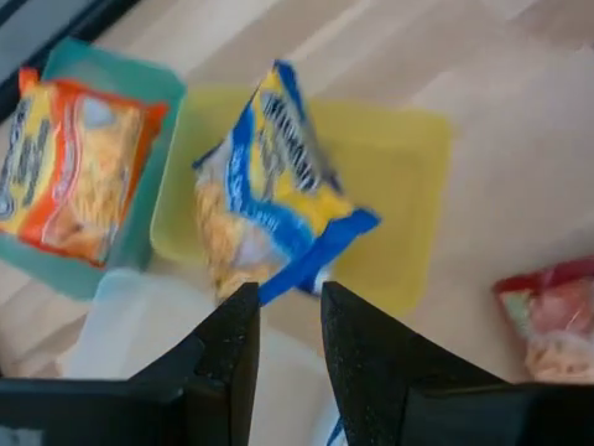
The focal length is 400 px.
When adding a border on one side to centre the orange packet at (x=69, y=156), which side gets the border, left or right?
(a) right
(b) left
b
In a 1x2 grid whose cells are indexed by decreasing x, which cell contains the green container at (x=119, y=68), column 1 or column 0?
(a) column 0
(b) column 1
b
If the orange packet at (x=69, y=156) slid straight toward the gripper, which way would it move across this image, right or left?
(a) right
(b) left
a
